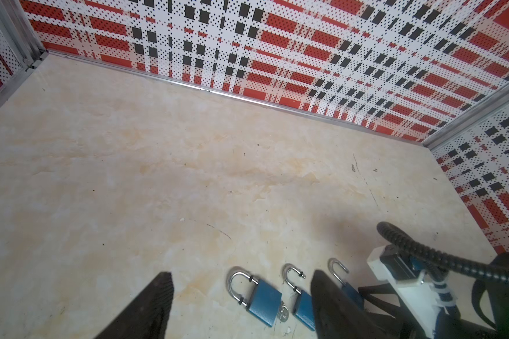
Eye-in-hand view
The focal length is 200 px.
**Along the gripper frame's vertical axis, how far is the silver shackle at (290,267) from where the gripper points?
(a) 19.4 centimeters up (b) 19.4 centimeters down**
(b)

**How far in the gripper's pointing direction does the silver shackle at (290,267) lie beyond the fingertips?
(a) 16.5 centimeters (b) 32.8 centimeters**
(a)

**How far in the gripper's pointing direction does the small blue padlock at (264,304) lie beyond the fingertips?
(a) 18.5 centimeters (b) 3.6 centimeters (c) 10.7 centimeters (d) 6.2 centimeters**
(c)

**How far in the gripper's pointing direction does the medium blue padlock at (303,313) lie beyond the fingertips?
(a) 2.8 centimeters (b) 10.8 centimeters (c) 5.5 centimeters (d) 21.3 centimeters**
(b)

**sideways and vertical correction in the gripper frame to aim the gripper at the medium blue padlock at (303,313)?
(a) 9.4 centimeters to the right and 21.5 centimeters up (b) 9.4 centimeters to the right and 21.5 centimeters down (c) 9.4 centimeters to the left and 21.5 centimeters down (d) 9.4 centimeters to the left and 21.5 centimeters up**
(b)

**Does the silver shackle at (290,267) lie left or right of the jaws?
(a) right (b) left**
(a)

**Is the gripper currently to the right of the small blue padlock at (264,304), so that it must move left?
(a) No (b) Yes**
(a)

